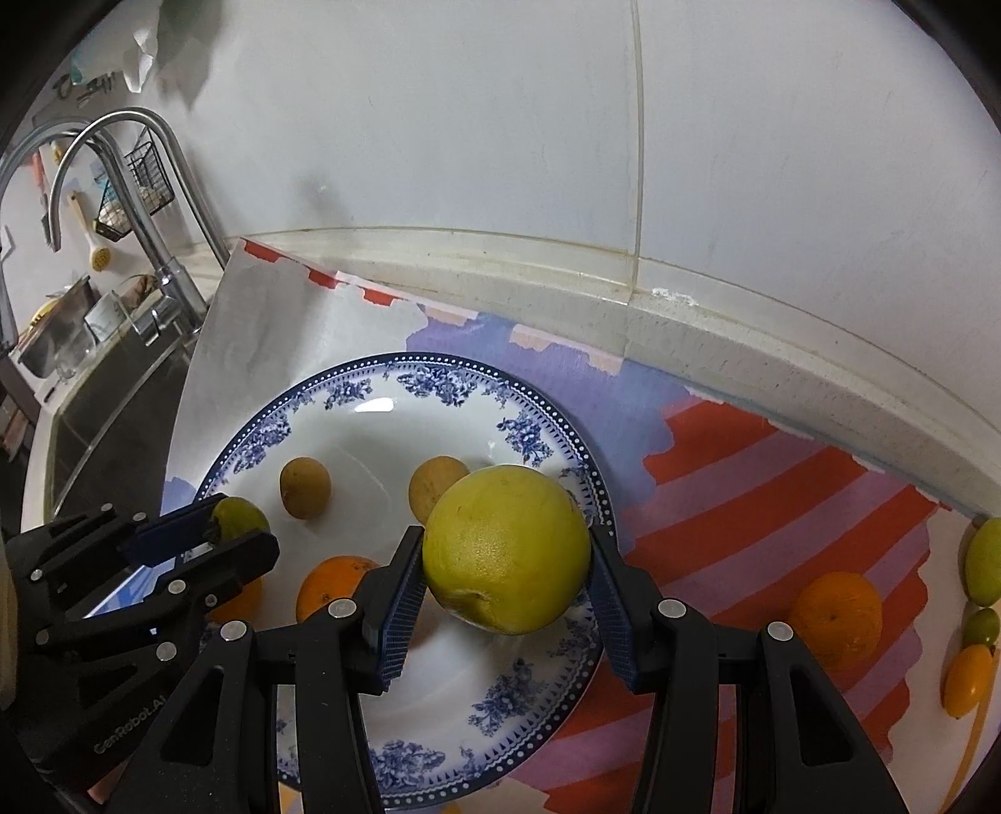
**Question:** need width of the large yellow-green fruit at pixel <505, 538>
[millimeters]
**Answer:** 45 millimeters.

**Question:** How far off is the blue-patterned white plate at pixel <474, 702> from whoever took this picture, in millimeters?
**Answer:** 107 millimeters.

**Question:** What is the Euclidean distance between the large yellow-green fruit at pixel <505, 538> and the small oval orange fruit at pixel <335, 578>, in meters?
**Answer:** 0.065 meters.

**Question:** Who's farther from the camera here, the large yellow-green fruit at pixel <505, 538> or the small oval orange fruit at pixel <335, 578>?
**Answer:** The small oval orange fruit.

